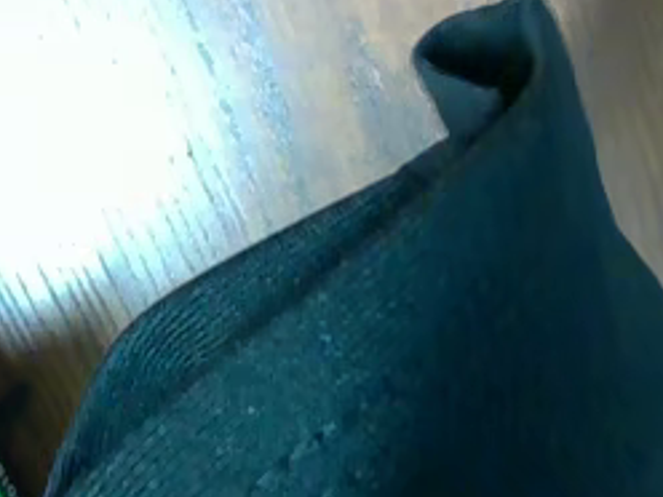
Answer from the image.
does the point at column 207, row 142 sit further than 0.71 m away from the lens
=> Nope.
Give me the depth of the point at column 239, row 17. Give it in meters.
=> 0.304
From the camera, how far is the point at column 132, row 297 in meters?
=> 0.320
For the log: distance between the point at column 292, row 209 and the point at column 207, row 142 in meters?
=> 0.037
